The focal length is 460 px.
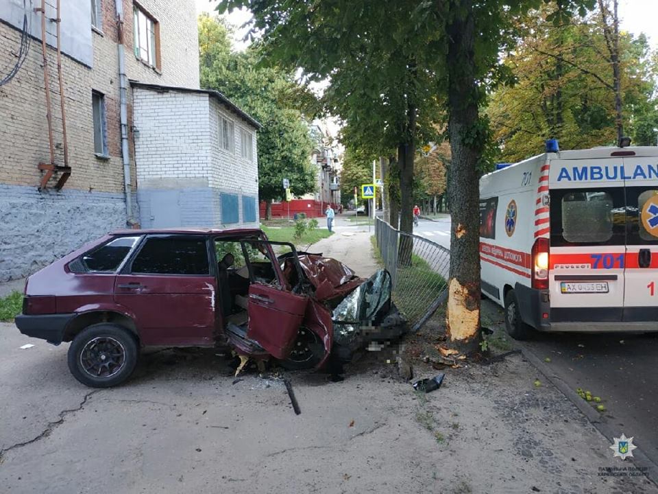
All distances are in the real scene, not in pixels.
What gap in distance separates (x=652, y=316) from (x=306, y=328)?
3891 millimetres

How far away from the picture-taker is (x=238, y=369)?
4.82 meters

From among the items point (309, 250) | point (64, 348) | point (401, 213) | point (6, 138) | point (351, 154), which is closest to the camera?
point (64, 348)

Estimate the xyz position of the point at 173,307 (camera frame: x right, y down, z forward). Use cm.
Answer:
(-152, 59, 454)

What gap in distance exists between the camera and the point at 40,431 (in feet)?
12.3

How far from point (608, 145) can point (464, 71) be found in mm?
9436

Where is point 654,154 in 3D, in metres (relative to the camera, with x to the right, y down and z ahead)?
(3.66, -1.04, 5.22)

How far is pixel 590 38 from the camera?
10625 millimetres

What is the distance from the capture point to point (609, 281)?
5.25m

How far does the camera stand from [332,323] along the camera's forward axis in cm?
458

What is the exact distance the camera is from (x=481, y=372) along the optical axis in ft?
16.0

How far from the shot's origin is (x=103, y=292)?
14.7 ft

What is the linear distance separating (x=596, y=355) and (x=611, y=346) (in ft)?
1.71

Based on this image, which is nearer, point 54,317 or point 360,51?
point 54,317

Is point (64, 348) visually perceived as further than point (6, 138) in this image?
No

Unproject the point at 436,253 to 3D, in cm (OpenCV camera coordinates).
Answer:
(153, 9, 659)

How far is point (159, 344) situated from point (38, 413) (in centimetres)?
112

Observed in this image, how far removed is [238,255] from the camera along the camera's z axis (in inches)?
290

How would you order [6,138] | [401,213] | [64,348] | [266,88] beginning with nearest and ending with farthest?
[64,348], [6,138], [401,213], [266,88]

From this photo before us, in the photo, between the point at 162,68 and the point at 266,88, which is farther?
the point at 266,88

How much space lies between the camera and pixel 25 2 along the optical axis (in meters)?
9.55

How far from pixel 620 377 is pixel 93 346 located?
5386mm

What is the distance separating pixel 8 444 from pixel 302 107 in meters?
10.6
